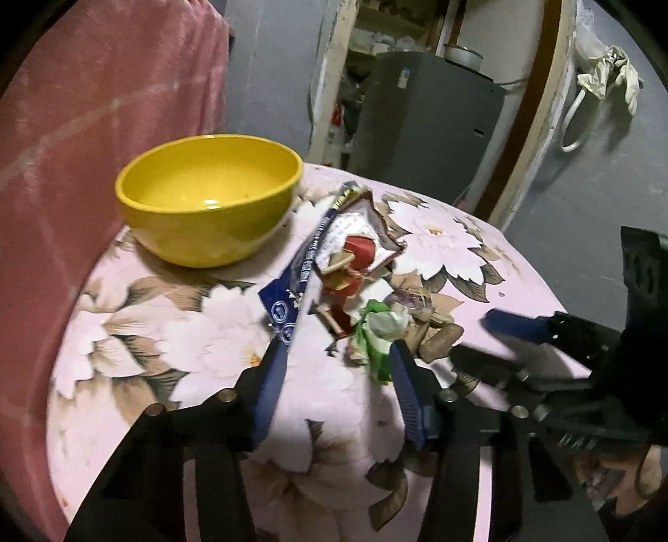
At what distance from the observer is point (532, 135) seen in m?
0.568

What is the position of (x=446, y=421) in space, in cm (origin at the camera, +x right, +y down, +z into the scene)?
(3.4, 4.3, 6.4)

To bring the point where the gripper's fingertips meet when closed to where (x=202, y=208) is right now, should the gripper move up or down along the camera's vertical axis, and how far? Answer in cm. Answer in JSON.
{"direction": "up", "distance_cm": 7.0}

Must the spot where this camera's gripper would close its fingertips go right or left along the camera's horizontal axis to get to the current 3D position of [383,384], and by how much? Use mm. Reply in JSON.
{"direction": "right", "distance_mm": 28}

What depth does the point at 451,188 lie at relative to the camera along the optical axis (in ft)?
3.555

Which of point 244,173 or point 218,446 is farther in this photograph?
point 244,173

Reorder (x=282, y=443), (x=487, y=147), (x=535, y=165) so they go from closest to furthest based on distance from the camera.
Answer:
(x=282, y=443) < (x=535, y=165) < (x=487, y=147)

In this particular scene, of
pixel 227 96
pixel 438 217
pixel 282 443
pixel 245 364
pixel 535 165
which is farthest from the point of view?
pixel 535 165

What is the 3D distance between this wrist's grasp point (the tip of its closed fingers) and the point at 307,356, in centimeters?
1.9

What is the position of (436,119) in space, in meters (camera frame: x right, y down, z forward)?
(0.410, -0.655, 0.828)

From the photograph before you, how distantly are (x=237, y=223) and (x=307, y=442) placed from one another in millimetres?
115

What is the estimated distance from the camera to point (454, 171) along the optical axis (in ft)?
3.347

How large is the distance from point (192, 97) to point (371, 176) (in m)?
1.018

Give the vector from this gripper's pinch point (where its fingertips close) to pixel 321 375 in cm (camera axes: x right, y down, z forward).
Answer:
(-0.7, 1.6, 0.1)

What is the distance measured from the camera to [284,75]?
409mm

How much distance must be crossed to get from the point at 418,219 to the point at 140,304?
23.0cm

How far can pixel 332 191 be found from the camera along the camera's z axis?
9.09 inches

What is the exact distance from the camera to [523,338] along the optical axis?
0.152 m

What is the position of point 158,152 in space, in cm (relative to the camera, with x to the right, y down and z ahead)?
(-14.6, -10.6, 15.4)

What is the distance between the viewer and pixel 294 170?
0.574ft

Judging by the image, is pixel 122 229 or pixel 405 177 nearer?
pixel 122 229

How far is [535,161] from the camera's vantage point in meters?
0.609

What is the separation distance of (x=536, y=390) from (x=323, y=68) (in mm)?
621

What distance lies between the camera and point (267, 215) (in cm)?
14.1

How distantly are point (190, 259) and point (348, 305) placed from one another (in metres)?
0.106

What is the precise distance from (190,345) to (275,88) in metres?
0.549
